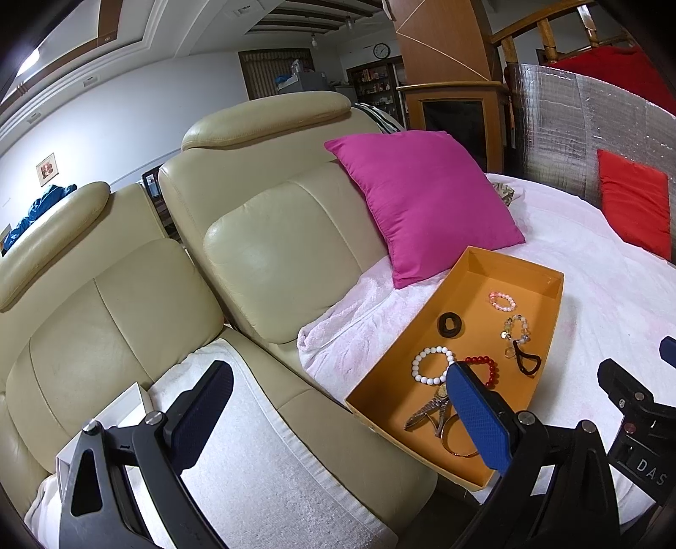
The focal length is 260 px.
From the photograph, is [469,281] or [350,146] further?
[350,146]

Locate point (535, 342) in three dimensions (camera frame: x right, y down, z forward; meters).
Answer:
(0.305, 0.079, 0.308)

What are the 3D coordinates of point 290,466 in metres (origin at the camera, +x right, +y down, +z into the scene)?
(-0.058, 0.216, 0.263)

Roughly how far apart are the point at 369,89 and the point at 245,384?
198.89 inches

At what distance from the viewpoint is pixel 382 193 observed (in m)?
0.475

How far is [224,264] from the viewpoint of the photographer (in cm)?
46.1

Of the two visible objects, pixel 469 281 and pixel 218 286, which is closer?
pixel 469 281

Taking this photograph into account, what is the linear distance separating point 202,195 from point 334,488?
0.564m

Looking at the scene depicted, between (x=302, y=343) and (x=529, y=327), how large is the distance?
40.0 centimetres

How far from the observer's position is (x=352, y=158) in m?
0.502

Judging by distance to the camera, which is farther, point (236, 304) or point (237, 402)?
point (236, 304)

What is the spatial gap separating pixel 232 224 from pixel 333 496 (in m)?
0.474

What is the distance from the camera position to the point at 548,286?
0.348 m

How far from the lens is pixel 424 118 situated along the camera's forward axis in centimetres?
88.0

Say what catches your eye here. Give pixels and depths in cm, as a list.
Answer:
- orange tray (513,260): 38.3 cm
- cream sofa (262,237): 46.9 cm

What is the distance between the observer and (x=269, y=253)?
47.0 centimetres

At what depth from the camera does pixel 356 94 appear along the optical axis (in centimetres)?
388.1

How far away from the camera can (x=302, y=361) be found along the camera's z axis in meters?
0.459
